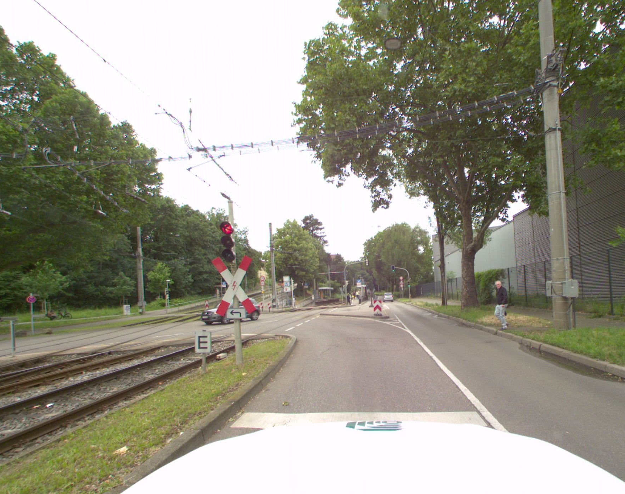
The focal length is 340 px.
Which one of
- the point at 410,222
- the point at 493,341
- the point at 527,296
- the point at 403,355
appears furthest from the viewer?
the point at 410,222

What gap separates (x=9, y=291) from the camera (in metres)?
48.5

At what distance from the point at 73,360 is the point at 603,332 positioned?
15324 mm

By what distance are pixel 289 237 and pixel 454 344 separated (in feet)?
169

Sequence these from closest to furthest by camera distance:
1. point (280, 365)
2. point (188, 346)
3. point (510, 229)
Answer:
point (280, 365), point (188, 346), point (510, 229)

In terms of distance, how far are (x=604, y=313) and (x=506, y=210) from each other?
7.61m

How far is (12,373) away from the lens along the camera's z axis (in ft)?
36.4

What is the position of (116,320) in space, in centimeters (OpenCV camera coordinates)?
(-1978, 777, 3890)

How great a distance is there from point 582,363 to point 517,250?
75.7 feet

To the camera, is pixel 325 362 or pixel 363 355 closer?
pixel 325 362

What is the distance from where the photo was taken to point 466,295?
58.2ft

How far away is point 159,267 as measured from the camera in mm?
58223

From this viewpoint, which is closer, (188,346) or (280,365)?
(280,365)

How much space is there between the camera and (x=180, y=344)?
13287mm

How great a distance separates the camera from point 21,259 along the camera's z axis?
3454 centimetres

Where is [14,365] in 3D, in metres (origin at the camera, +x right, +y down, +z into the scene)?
(-8.60, 3.52, 11.42)

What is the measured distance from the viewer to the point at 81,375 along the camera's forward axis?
31.4ft

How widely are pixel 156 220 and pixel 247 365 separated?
65.5 metres

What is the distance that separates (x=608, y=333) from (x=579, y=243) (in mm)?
13097

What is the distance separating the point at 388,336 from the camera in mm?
11813

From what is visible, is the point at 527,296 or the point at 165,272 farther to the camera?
the point at 165,272

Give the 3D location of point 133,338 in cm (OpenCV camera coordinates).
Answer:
(-831, 437, 1765)

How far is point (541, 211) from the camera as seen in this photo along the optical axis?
13.5 metres
